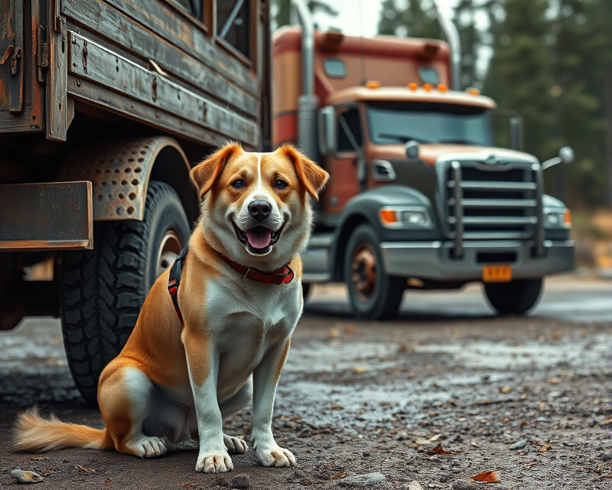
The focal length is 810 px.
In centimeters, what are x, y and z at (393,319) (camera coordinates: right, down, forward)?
(106, 90, 979)

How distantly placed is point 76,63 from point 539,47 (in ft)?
136

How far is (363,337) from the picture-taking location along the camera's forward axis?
821 centimetres

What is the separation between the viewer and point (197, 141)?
483 cm

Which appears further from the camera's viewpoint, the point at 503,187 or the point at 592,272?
the point at 592,272

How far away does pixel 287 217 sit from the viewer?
325cm

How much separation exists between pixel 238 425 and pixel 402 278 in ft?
18.1

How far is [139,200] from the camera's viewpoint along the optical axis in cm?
387

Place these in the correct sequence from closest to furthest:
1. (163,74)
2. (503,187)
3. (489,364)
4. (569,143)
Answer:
(163,74) < (489,364) < (503,187) < (569,143)

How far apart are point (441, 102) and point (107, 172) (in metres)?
6.92

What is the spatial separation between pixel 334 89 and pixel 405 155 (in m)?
1.67

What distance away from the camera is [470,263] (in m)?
9.16

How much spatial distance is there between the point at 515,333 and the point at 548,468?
204 inches

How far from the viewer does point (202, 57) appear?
4883 mm

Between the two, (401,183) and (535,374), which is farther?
(401,183)

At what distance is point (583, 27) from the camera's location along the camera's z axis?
44.4 metres

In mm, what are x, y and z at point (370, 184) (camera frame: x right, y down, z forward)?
(802, -755, 10031)

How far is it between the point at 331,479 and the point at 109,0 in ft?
7.55

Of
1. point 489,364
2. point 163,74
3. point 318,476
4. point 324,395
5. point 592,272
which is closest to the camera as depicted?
point 318,476

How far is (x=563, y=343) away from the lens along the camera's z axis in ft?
24.2

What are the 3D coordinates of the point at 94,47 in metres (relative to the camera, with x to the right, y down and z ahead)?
(-0.91, -0.85, 3.48)

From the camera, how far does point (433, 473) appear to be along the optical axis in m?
3.10

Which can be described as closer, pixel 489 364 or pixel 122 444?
pixel 122 444
